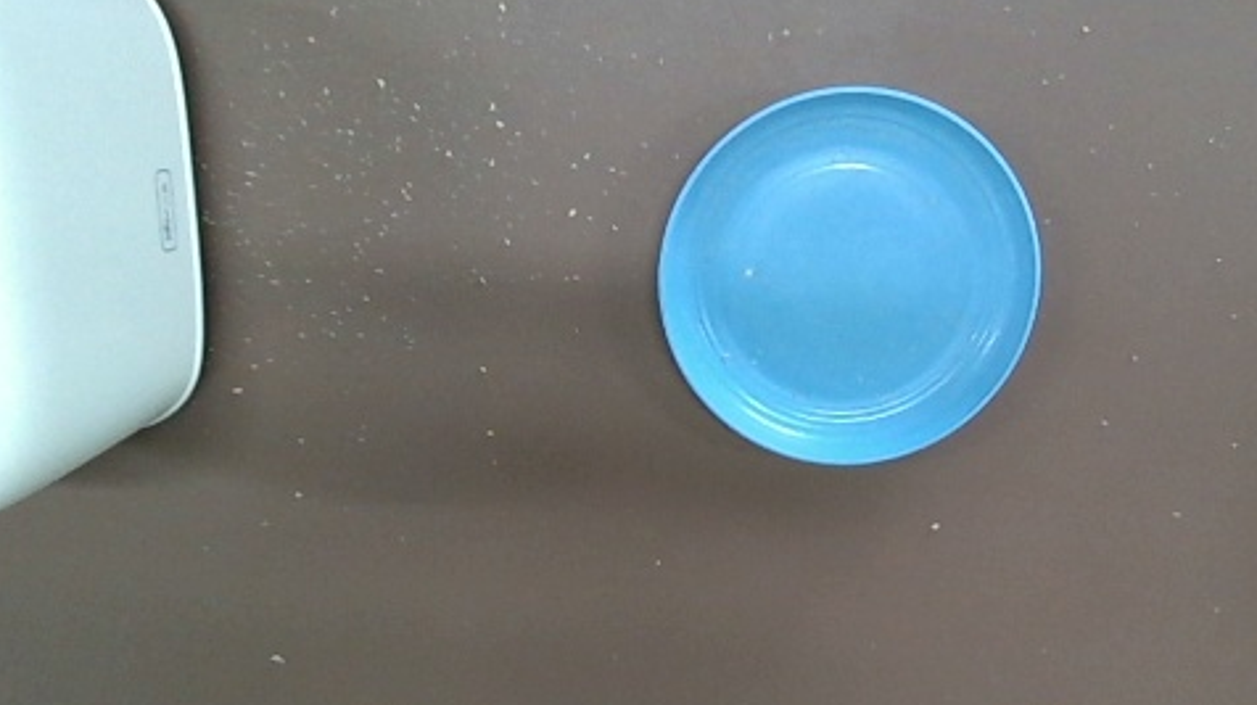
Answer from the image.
After a horizontal flip (left swapped with right), which half of the image would the blue plate at (x=851, y=257) be in, left or right? -> Left
Which thirds line would the blue plate at (x=851, y=257) have to cross the centre of the frame to reach: left or right? -> Left
